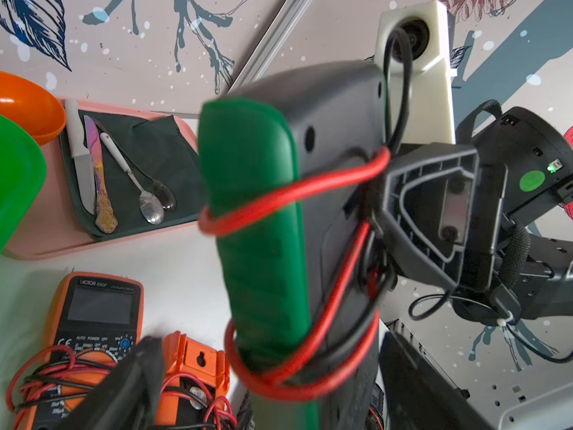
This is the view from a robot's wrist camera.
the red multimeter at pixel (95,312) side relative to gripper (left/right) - left
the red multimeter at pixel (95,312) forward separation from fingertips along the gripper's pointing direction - 132 millimeters
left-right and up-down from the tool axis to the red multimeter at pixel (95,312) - left 171 millimeters, then down 141 millimeters
